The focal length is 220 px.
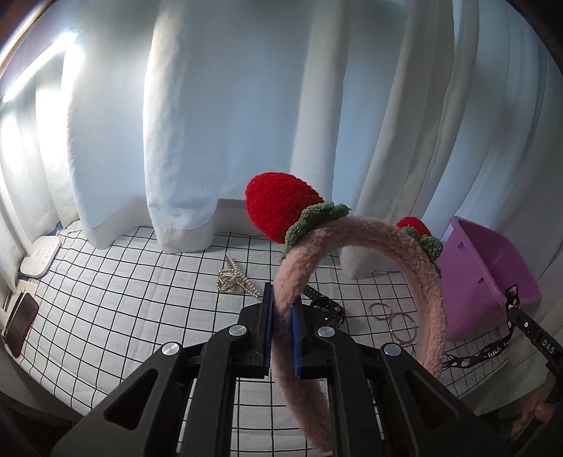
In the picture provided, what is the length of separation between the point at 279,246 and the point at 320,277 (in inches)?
4.63

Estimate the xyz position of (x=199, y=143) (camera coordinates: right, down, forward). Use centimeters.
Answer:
(-12.7, -14.1, 29.9)

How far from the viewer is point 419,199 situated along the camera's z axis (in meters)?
0.327

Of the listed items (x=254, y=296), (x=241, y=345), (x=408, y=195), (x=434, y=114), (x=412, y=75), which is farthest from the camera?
(x=254, y=296)

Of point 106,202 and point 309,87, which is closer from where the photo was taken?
point 309,87

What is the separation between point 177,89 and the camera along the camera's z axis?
215 mm

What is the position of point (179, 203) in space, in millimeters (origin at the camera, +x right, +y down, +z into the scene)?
(-179, -55, 349)

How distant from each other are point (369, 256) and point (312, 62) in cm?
36.5

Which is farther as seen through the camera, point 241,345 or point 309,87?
point 309,87

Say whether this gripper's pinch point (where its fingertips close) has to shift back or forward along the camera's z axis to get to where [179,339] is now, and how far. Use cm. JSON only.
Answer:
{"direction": "forward", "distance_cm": 16.0}

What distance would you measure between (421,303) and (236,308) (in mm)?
301

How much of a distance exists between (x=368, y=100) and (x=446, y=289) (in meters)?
0.424

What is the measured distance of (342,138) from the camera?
1.179ft

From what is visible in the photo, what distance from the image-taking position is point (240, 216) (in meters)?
0.466

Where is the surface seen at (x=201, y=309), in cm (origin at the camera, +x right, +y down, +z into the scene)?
(-13.8, 12.9, 34.0)

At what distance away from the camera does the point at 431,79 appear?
0.636 feet

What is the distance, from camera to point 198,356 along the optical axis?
6.9 centimetres

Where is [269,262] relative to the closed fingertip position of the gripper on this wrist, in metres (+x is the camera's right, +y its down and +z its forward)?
(-0.025, 0.022, 0.315)

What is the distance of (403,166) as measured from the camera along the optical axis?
0.958ft

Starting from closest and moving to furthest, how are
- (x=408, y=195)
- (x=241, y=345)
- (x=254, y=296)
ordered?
(x=241, y=345), (x=408, y=195), (x=254, y=296)

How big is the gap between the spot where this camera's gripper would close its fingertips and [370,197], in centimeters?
26.6

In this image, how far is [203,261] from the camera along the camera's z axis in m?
0.417

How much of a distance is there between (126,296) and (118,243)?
155 mm

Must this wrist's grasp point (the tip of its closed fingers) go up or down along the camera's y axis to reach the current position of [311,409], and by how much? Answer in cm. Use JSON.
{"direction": "down", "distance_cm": 5.8}

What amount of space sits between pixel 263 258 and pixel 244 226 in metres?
0.089

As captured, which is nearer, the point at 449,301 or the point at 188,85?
the point at 188,85

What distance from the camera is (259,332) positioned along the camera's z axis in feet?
0.260
